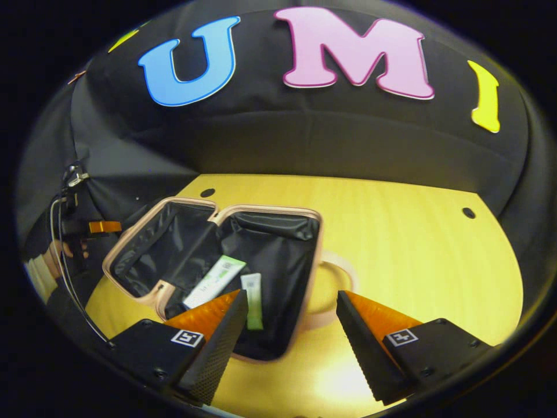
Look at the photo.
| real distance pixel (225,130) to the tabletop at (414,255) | 589 mm. |
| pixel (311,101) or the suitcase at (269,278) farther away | Pixel (311,101). |
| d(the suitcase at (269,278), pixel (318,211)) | 240 mm. |
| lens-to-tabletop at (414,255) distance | 307 mm. |
